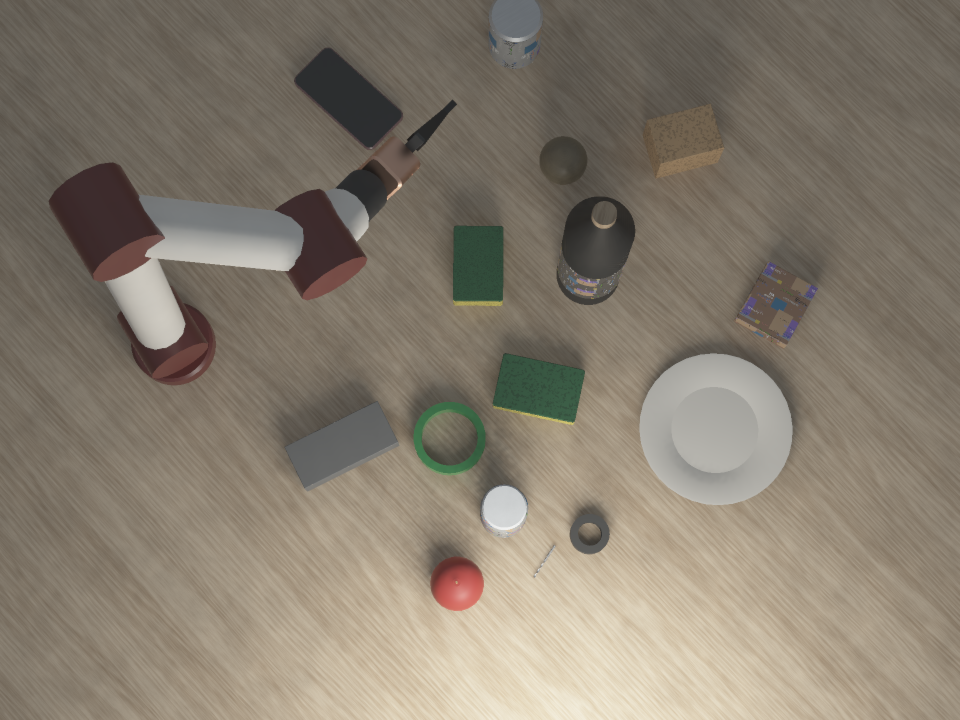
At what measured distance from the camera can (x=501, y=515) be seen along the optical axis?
211.9 cm

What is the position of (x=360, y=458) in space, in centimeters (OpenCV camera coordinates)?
(-15.9, 13.1, 221.0)

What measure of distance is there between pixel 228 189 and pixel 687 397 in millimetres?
699

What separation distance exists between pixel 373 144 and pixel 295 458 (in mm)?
457

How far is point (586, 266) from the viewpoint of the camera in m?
2.081

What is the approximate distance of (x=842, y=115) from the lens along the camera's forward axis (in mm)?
2337

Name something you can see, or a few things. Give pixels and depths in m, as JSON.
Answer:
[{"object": "sponge", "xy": [478, 265], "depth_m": 2.263}, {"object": "plate", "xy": [715, 429], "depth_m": 2.250}]

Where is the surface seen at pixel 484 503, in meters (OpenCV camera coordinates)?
(0.006, 0.184, 2.122)

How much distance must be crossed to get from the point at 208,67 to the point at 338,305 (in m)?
0.394

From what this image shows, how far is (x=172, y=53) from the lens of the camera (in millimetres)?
2353

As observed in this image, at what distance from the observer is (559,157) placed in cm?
225.7

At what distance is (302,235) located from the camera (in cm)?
180.0

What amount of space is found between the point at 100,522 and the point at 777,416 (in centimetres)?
92.4

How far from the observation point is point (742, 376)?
2256mm

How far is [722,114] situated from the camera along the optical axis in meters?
2.337
